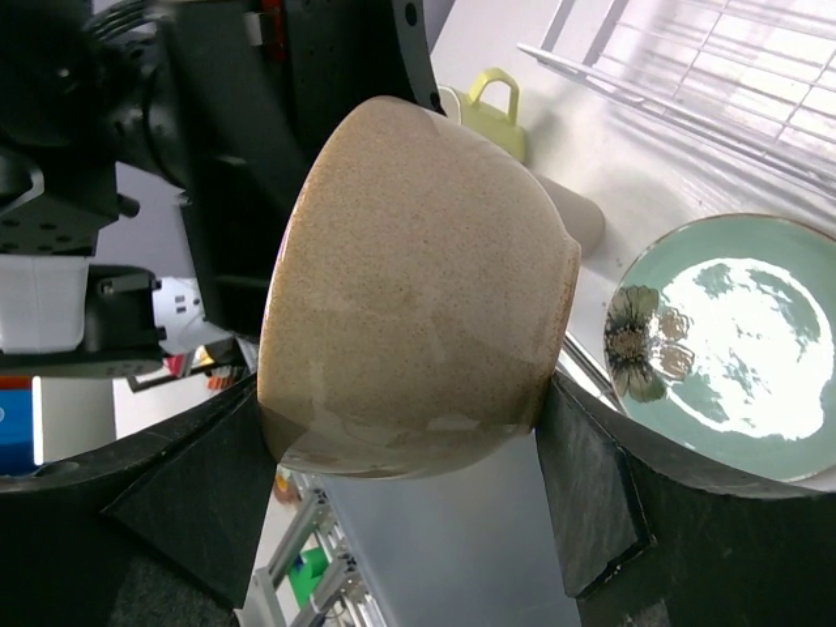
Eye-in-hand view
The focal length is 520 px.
Judging by the image, how wide do you think the tan cup at column 422, row 288 is?
1) 71 mm
2) 34 mm
3) 49 mm
Answer: 1)
depth from camera for the tan cup at column 422, row 288
1) 113 mm
2) 509 mm
3) 186 mm
4) 308 mm
Answer: 1)
From this vantage point, how far off is the pale yellow-green mug at column 498, row 124?
1) 504 mm
2) 949 mm
3) 1789 mm
Answer: 1)
